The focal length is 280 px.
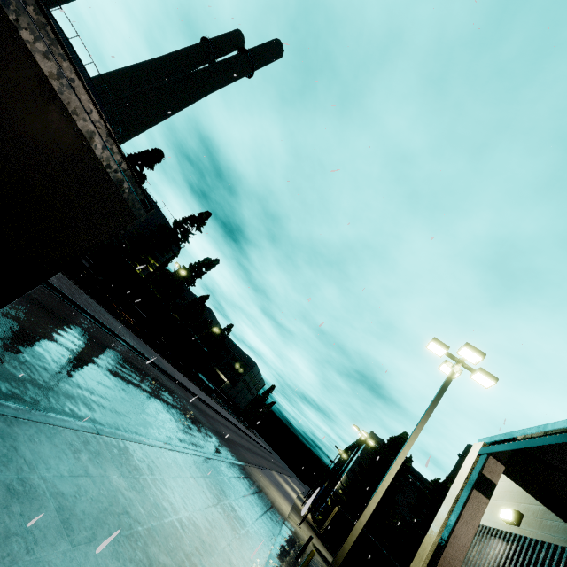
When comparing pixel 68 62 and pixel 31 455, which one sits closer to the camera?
pixel 68 62

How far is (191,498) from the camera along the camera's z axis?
9.11 metres

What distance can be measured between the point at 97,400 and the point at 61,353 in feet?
7.17

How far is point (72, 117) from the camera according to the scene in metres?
2.31

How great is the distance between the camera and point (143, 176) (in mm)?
34750

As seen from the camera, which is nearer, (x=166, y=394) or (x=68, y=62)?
(x=68, y=62)

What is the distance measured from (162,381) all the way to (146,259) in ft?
81.0

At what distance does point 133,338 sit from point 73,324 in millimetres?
13584

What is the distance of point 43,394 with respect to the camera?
23.2 ft

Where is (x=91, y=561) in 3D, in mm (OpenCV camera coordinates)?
(-2804, 4060, 4145)

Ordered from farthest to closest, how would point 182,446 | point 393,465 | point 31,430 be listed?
point 182,446, point 393,465, point 31,430

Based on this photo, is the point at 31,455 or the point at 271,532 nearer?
the point at 31,455

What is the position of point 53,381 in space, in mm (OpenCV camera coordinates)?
(-6513, 2773, 8031)

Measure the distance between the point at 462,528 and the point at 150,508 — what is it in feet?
21.1

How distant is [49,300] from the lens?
1395 centimetres

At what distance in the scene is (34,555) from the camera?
3.51 meters

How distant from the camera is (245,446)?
4369 cm

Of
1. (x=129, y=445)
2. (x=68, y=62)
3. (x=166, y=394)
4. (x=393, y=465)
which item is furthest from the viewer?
(x=166, y=394)

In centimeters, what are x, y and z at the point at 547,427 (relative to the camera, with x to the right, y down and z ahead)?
(656, 357, 703)

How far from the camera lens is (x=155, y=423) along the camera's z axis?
13195 mm

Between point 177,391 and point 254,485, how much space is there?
444 inches

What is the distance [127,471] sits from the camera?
697 centimetres

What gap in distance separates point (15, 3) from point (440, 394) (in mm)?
12527
